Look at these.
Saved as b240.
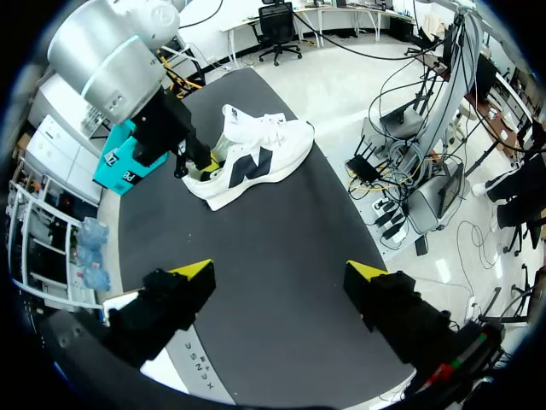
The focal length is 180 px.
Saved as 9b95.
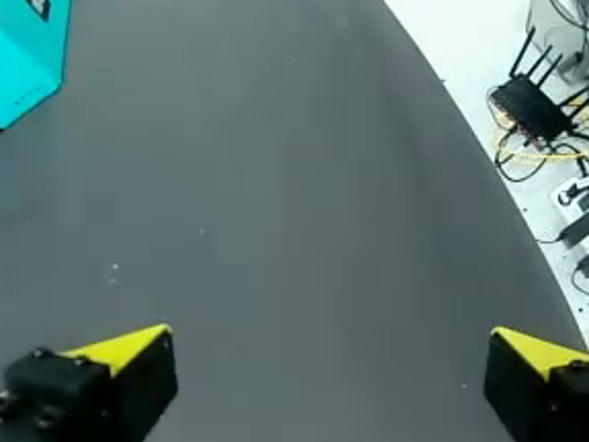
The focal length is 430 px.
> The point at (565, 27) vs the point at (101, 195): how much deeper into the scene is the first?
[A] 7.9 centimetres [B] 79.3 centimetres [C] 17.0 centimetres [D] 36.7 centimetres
D
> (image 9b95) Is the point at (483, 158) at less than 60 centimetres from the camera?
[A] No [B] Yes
B
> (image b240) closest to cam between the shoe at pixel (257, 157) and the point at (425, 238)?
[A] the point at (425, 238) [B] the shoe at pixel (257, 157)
B
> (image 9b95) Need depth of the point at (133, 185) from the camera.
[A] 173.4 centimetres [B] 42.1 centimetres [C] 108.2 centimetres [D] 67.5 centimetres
B
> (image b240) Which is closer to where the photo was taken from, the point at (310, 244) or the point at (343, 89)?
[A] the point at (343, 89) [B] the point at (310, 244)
B
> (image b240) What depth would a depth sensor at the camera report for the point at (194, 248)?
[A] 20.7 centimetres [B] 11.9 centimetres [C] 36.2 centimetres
C
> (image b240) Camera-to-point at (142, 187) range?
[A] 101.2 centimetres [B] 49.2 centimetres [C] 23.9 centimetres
B
